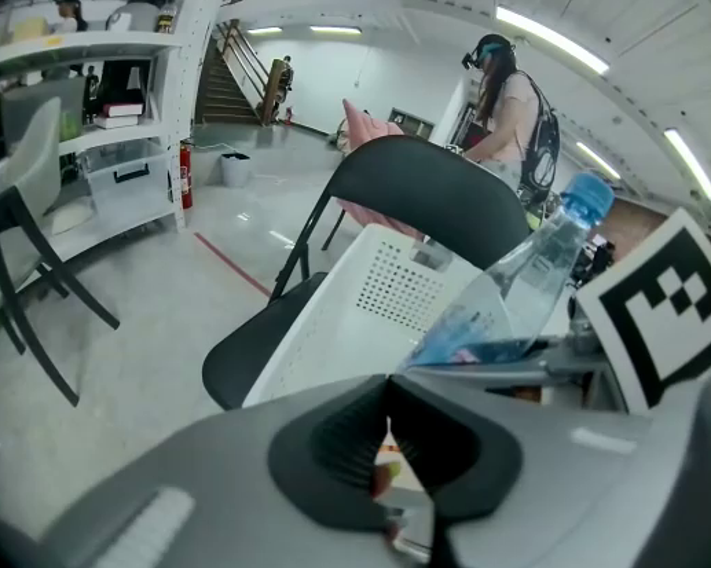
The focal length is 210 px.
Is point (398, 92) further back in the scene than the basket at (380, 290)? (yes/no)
yes
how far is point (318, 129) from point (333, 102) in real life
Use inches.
26.6 inches
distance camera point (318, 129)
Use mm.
3888 millimetres
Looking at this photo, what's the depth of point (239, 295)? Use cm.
92.4 centimetres
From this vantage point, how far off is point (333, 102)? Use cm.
347.4 centimetres
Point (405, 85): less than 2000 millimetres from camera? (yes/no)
no
